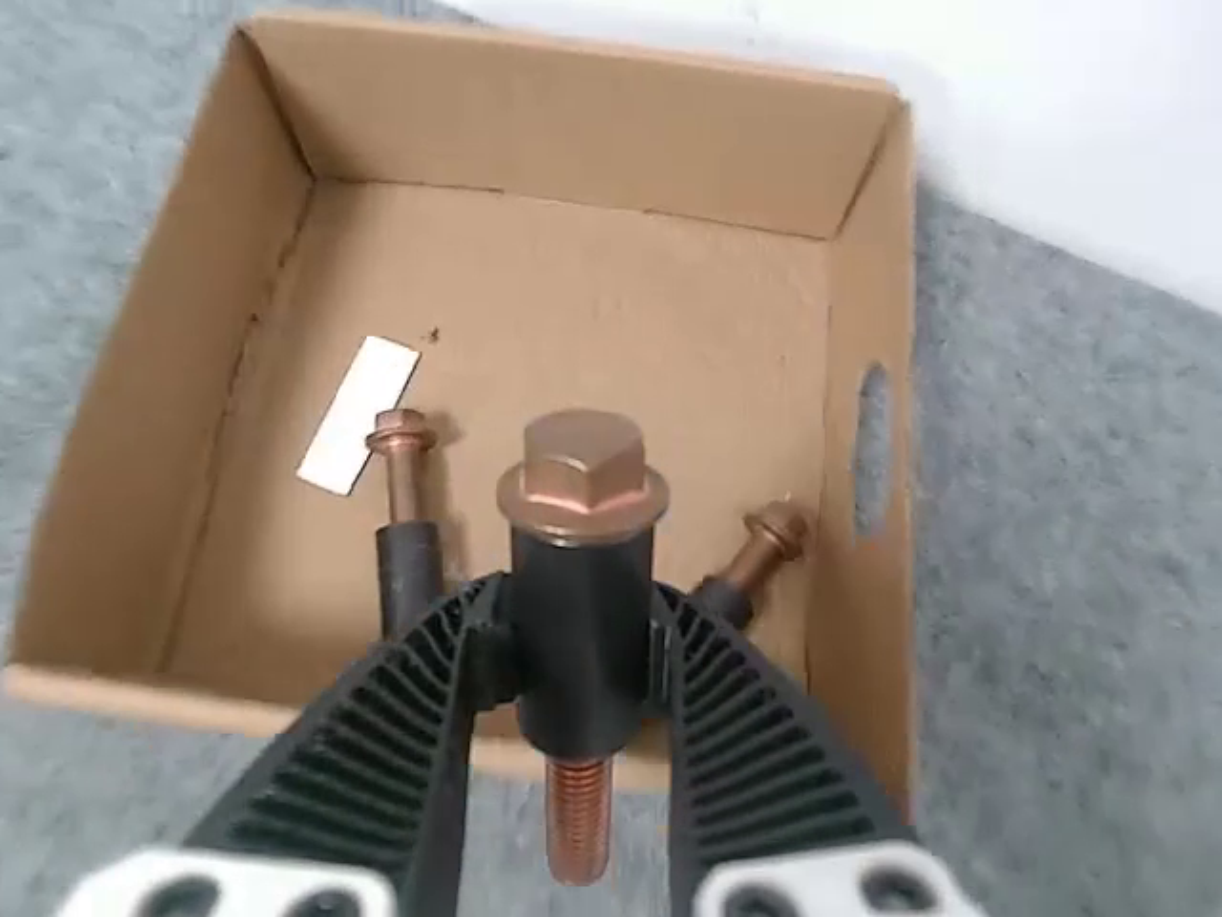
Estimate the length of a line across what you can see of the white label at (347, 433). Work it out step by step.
Physical size ≈ 5.2 cm
Opposite edges: (321, 487), (394, 342)
Size in pixels = √((394 - 321)² + (487 - 342)²) = 162 px
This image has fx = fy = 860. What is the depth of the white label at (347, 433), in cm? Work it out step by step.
Depth = focal length · physical size / size in pixels = 860 · 5.2 / 162 = 27.6 cm
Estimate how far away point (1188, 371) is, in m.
0.293
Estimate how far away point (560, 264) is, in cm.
29.2
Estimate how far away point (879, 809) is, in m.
0.085
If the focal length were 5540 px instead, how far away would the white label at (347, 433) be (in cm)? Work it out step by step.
Depth = focal length · physical size / size in pixels = 5540 · 5.2 / 162 = 177.8 cm
